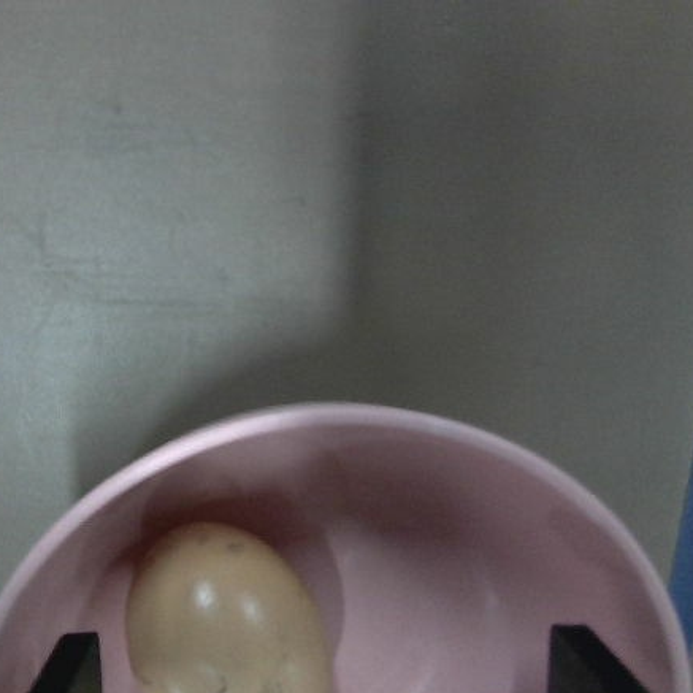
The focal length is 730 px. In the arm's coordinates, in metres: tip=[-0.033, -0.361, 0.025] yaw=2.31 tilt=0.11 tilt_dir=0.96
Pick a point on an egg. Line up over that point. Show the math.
Egg: at (227, 641)
Spot straight below the gripper: (318, 646)
Gap right in the image: about -0.020 m
Gap up in the image: about 0.006 m
Image right, in the arm's axes = (cos(yaw), sin(yaw)) = (cos(2.31), sin(2.31)) = (-0.674, 0.739)
Image up, in the arm's axes = (-sin(yaw), cos(yaw)) = (-0.739, -0.674)
Move = gap right * image right + gap up * image up = -0.020 * (-0.674, 0.739) + 0.006 * (-0.739, -0.674) = (0.009, -0.019) m
Goal = tip + move = (-0.033, -0.361) + (0.009, -0.019) = (-0.024, -0.380) m
Distance to move = sqrt(0.009^2 + (-0.019)^2) = 0.021 m
Lined up already (within 0.02 m)? 0.021 >= 0.02, so no
